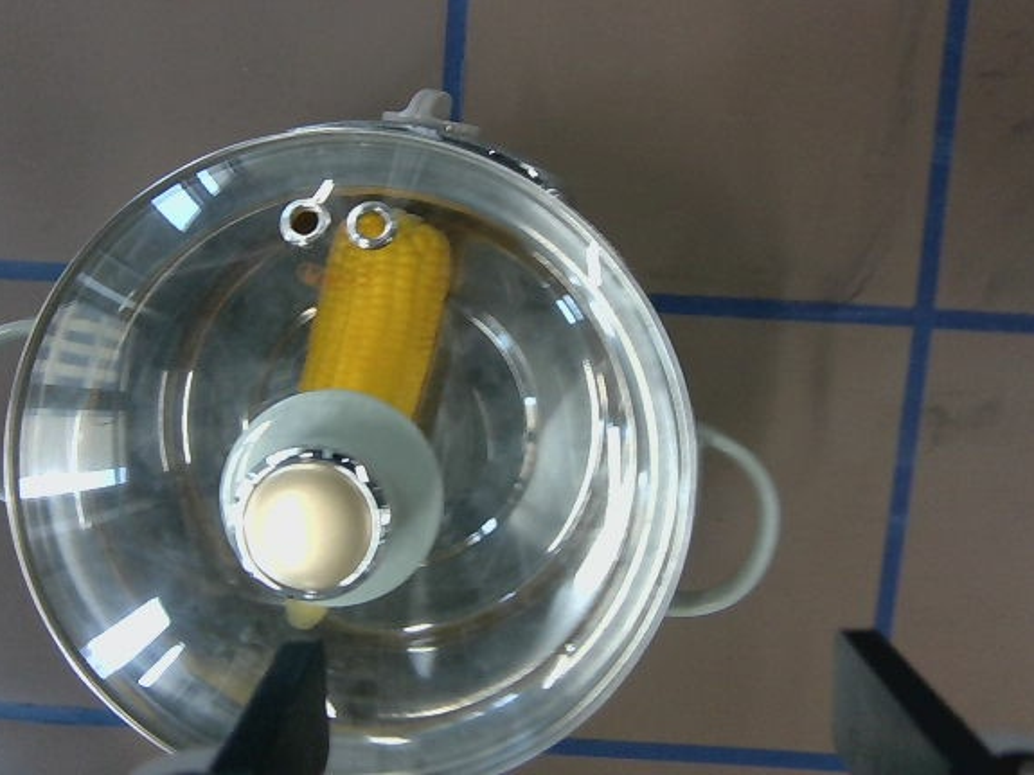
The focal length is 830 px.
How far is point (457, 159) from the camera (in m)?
0.283
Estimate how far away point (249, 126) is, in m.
0.412
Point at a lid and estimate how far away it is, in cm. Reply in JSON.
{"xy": [500, 482], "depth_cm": 38.3}
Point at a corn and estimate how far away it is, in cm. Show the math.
Pixel: (382, 299)
Edges: (321, 295), (440, 322)
Size in the image = sqrt((440 - 321)**2 + (322 - 295)**2) = 122 px
Actual size ~ 4.9 cm
Depth = focal length * actual size / size in the image = 830 * 4.9 / 122 = 33.3 cm
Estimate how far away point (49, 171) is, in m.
0.415
